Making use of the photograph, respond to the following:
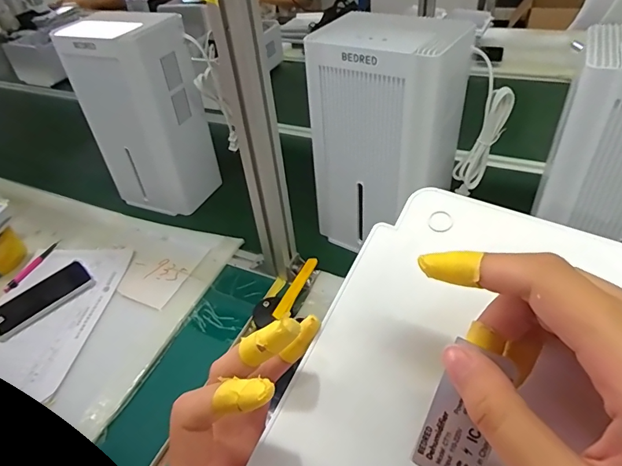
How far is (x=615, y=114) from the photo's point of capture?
1.473 feet

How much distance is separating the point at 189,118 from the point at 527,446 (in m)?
0.801

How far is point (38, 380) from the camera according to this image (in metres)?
0.607

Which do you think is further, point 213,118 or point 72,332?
point 213,118

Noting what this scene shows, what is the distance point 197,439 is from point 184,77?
28.84 inches

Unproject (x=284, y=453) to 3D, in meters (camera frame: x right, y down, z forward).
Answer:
(-0.012, 0.095, 0.185)

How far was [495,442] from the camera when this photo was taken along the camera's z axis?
138 mm

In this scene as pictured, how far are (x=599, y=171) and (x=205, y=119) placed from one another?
2.177 ft

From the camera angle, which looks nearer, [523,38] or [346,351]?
[346,351]

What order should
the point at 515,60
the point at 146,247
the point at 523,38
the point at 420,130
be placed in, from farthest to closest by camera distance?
1. the point at 523,38
2. the point at 515,60
3. the point at 146,247
4. the point at 420,130

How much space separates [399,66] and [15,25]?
240.7 cm

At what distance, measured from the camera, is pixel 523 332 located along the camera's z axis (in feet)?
0.534

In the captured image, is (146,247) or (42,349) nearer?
(42,349)

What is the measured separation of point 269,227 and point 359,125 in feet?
0.633

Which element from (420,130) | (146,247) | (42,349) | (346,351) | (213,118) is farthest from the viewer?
(213,118)

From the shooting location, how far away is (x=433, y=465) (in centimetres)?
17.0

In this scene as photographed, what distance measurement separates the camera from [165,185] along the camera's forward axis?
34.28 inches

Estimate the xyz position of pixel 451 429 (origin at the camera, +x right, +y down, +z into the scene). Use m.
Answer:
(0.054, 0.075, 0.167)

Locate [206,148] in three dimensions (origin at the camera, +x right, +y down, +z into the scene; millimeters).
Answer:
(-216, -174, 879)

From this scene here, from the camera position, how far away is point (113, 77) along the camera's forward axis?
2.335 feet

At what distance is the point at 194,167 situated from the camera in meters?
0.875

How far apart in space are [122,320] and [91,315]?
0.180 feet

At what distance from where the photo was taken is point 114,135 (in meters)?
0.813
